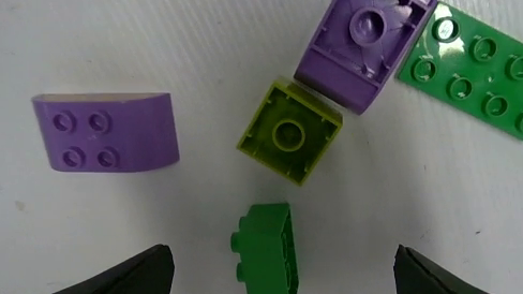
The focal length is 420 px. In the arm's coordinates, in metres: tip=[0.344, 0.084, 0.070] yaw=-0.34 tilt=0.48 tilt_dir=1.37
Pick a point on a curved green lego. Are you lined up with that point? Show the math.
Curved green lego: pixel (268, 264)
Where the gripper would land: (296, 193)
Error right in the image ~ -0.009 m
Error up in the image ~ -0.021 m
Image right, in the arm's axes = (cos(yaw), sin(yaw)) = (cos(-0.34), sin(-0.34)) = (0.943, -0.333)
Image up, in the arm's axes = (-sin(yaw), cos(yaw)) = (0.333, 0.943)
Move = error right * image right + error up * image up = -0.009 * (0.943, -0.333) + (-0.021) * (0.333, 0.943) = (-0.015, -0.017) m
New position = tip + move = (0.344, 0.084) + (-0.015, -0.017) = (0.329, 0.067) m
Distance to move = sqrt((-0.015)**2 + (-0.017)**2) = 0.023 m
Lined up (within 0.02 m)? 0.023 >= 0.02, so no
